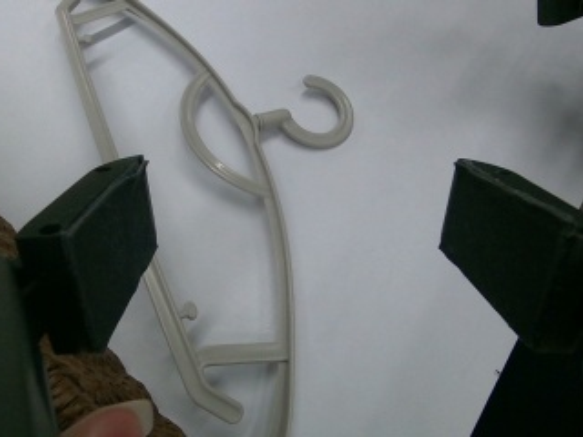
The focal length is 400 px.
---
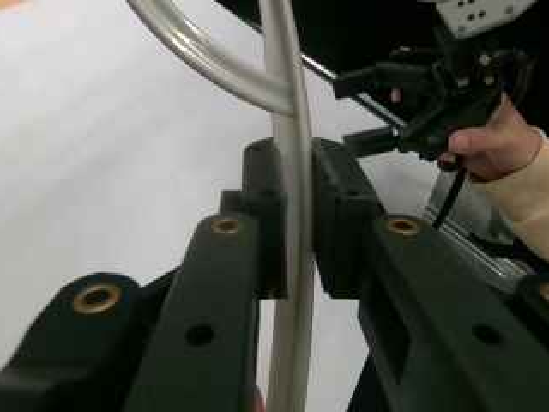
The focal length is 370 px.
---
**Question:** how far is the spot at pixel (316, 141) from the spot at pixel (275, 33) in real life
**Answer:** 33 millimetres

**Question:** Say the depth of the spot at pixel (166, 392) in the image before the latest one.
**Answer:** 204 millimetres

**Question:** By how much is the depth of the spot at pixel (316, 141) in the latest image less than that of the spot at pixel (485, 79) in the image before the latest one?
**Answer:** 253 millimetres

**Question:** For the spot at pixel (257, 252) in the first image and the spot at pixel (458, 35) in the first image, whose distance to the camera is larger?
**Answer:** The spot at pixel (458, 35) in the first image

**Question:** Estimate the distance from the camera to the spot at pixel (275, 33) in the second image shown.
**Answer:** 104 millimetres

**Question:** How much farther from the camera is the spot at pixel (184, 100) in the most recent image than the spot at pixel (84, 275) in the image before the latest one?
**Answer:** 340 millimetres

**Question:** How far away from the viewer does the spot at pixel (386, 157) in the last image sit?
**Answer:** 480 millimetres

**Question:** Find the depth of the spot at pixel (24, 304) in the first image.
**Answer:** 62 millimetres

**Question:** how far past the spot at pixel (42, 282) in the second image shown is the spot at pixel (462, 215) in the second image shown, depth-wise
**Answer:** 1207 millimetres

